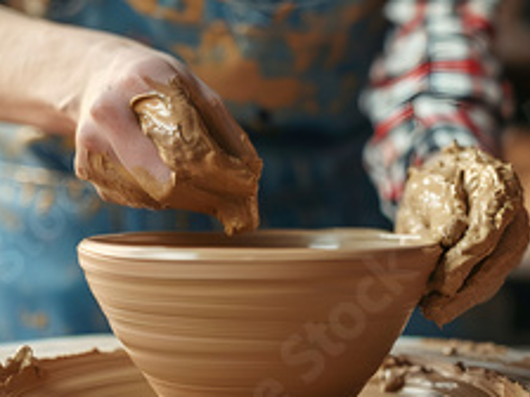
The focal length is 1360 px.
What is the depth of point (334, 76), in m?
1.239
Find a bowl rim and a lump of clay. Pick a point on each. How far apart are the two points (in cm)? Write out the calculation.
Bowl rim: pixel (235, 251), depth ≈ 76.2 cm
Lump of clay: pixel (188, 161), depth ≈ 78.0 cm
Offset across the image ≈ 5.8 cm
Depth offset = 78.0 − 76.2 = 1.8 cm
Total distance = √(offset across the image² + depth offset²) = √(5.8² + 1.8²) = 6.1 cm
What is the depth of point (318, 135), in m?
1.243
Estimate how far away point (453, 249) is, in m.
0.829
